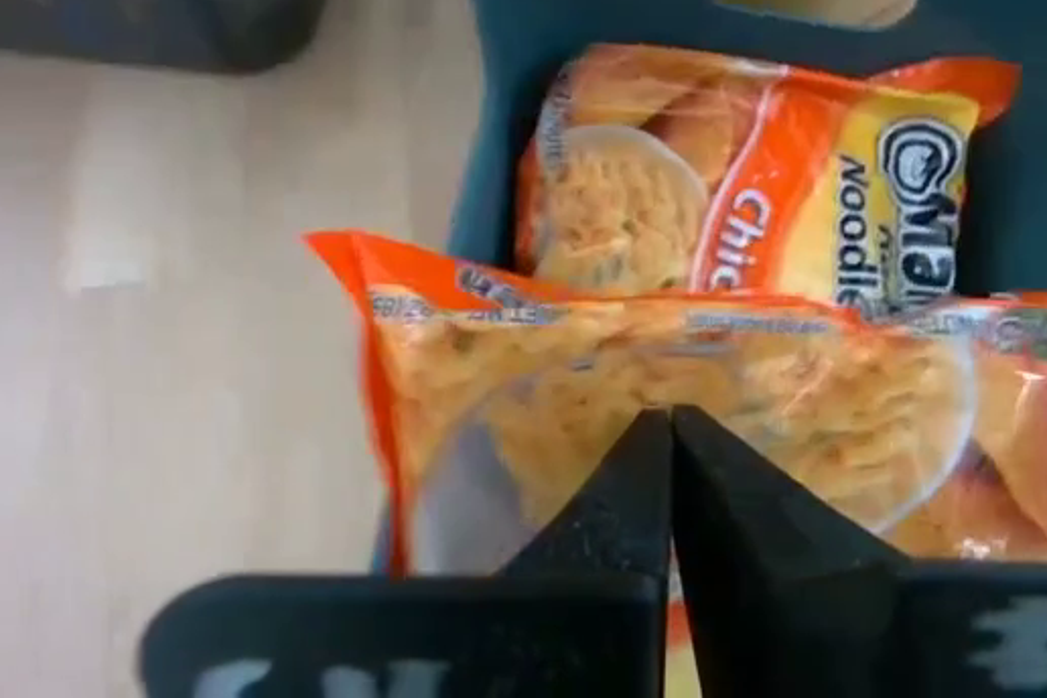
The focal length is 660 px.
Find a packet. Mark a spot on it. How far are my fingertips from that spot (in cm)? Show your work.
Where the fingertips would meet: at (662, 445), depth ≈ 10.9 cm
Packet: at (729, 173), depth ≈ 15.5 cm
Ahead = object depth − fingertip depth = 15.5 − 10.9 = 4.6 cm
Right of the fingertips ≈ 2.0 cm
Down from the fingertips ≈ -5.6 cm
Straight-line distance = √(ahead² + right² + down²) = √(4.6² + 2.0² + (-5.6)²) = 7.5 cm
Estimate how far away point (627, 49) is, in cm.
16.2
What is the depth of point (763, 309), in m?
0.124
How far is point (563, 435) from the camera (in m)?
0.114
